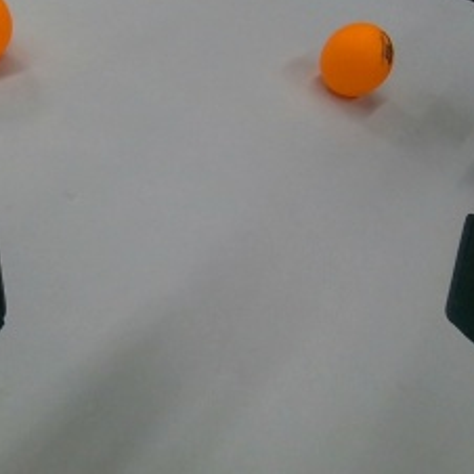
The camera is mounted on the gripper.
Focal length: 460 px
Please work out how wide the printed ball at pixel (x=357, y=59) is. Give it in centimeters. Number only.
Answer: 3.9
